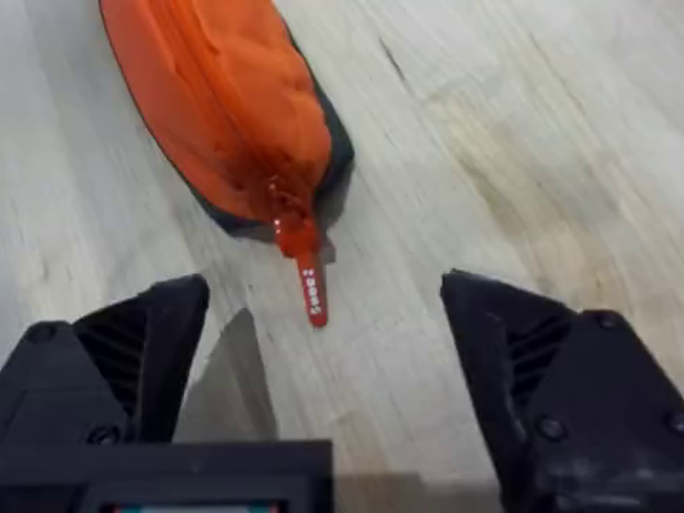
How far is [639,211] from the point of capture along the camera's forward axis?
23.0 centimetres

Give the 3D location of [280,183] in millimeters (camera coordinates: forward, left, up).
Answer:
(203, 24, 29)

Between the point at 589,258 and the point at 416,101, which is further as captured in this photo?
the point at 416,101

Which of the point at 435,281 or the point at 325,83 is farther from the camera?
the point at 325,83

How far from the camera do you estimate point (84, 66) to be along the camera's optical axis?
0.302m

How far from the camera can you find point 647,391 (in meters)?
0.120

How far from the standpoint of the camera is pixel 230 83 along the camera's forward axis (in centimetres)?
18.7

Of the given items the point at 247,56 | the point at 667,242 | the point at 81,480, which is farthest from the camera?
the point at 667,242

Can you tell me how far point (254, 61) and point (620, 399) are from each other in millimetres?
166

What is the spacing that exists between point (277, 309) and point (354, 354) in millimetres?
41

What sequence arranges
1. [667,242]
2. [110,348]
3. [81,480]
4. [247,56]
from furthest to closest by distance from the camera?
[667,242] → [247,56] → [110,348] → [81,480]

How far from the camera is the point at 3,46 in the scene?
318 millimetres

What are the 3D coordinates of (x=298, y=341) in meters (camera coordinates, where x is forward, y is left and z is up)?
(0.234, 0.020, -0.038)

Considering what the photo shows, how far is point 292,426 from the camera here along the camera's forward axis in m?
0.223

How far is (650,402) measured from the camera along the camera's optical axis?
0.386 feet

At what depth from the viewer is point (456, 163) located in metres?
0.249

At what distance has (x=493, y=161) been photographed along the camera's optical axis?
24.7cm

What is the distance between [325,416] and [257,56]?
0.496 feet

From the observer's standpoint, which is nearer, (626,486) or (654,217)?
(626,486)

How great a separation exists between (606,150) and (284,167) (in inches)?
5.83

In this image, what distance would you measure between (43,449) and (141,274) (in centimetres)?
15.9

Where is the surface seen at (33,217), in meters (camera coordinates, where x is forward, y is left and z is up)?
(0.276, 0.168, 0.021)

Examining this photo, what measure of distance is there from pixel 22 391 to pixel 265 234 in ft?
0.469
